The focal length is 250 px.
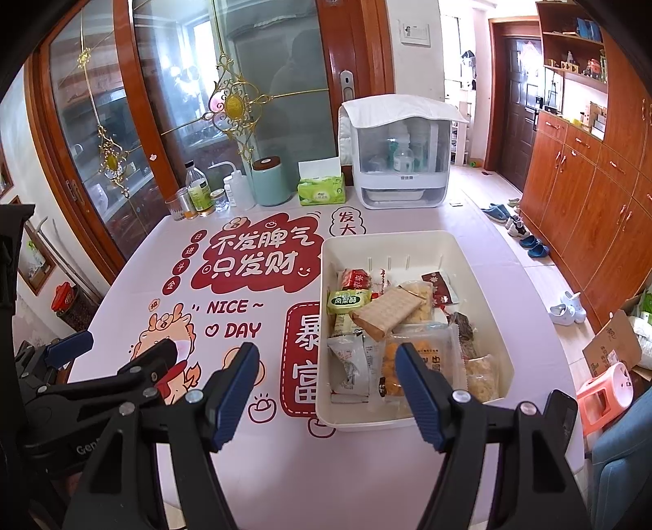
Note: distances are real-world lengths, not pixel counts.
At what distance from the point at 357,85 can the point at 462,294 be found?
24.34 inches

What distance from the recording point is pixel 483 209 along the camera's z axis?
182.5 cm

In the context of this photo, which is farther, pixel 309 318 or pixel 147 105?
pixel 147 105

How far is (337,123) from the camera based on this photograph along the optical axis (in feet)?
2.09

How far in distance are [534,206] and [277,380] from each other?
7.364ft

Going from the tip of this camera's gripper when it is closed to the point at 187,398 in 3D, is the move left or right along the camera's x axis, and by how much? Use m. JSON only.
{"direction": "left", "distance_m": 0.053}

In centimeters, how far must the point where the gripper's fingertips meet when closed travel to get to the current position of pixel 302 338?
28.1

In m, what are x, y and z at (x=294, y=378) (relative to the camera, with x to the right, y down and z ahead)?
(-0.050, 0.146, 0.354)

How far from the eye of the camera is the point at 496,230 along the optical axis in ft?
1.76

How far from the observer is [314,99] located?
591 mm

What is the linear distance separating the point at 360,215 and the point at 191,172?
0.55 metres

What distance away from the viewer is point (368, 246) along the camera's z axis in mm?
443

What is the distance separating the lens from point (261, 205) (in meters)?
0.74

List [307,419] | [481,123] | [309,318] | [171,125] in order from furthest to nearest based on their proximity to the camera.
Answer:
[481,123]
[171,125]
[309,318]
[307,419]

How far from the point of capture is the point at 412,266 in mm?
470

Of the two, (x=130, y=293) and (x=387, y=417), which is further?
(x=130, y=293)

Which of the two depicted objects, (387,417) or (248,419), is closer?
(387,417)

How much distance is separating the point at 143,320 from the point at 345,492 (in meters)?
0.54

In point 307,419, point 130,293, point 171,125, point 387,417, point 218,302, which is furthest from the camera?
point 171,125

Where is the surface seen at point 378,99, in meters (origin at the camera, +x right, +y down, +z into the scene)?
(0.119, -0.417, 0.452)

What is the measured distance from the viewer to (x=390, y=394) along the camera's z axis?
261 millimetres

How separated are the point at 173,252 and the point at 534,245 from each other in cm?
222.9

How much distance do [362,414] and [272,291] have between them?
11.32 inches

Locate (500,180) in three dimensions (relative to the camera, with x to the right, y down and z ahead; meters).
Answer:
(2.069, -1.201, 2.273)

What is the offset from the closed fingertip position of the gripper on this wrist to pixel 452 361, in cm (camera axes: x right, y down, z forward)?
(14.5, 5.8, 12.6)

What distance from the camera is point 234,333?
0.42 metres

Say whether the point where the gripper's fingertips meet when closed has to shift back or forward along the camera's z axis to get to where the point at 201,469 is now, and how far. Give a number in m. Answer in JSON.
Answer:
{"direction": "back", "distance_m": 0.082}
